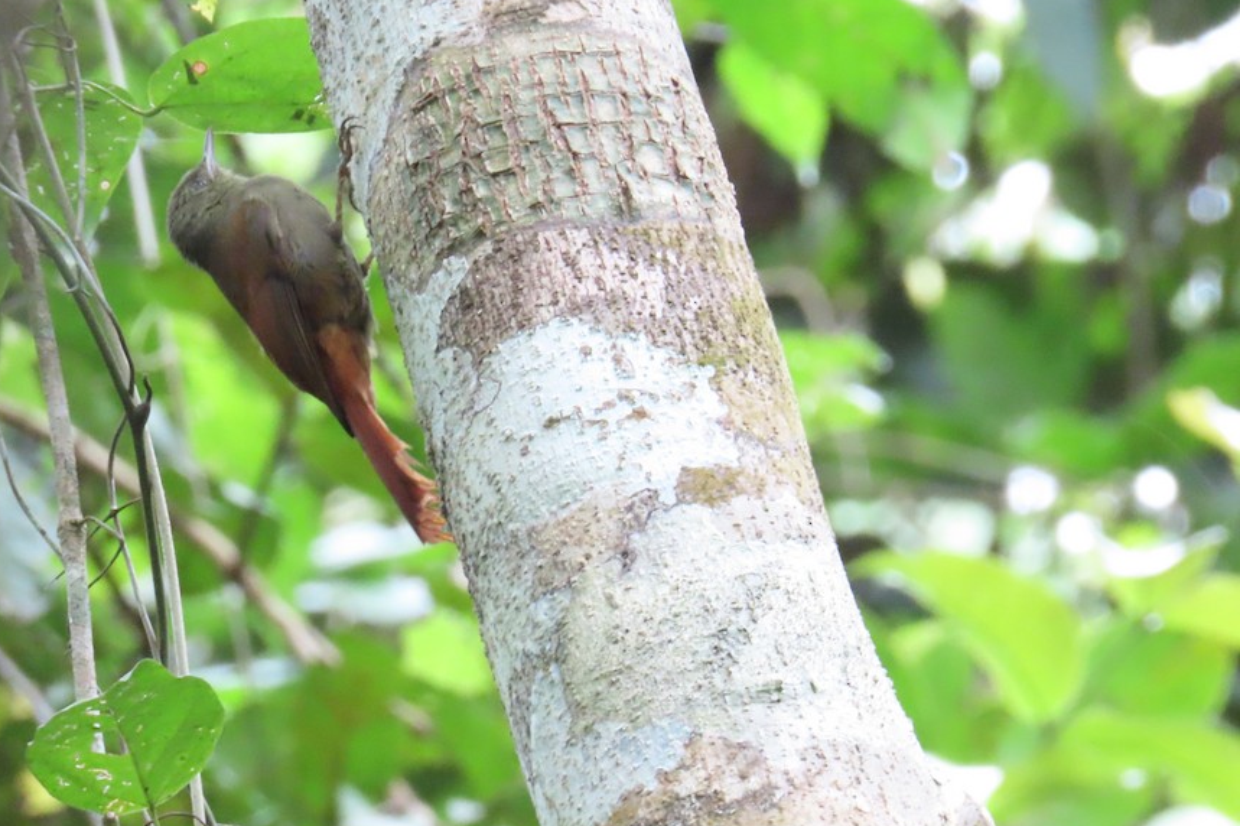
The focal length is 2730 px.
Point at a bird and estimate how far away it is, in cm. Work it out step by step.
Position in the image: (299, 306)
Edge pixels: (207, 133), (449, 539)
Apparent size = sqrt((449 - 207)^2 + (539 - 133)^2) = 473 px
Actual size ≈ 16.7 cm
Depth = focal length * actual size / apparent size = 2730 * 16.7 / 473 = 96.4 cm
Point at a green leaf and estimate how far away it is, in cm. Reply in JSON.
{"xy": [804, 5], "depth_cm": 100.0}
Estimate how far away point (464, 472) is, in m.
0.551
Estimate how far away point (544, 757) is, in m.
0.528
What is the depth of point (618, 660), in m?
0.521
